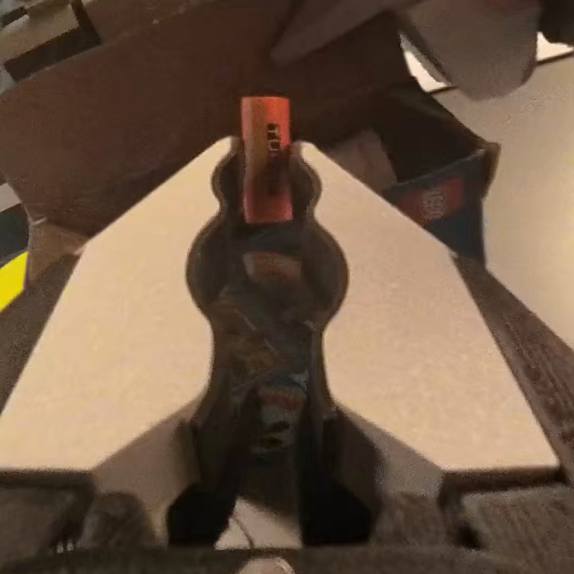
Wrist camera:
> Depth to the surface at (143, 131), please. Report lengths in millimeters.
~179 millimeters
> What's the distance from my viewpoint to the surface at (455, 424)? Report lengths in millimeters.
~73 millimeters
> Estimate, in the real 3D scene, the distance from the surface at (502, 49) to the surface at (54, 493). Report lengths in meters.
~0.162 meters
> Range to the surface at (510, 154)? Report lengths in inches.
~15.1 inches
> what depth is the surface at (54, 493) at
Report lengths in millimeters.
~65 millimeters
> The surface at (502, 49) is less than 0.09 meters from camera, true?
nope
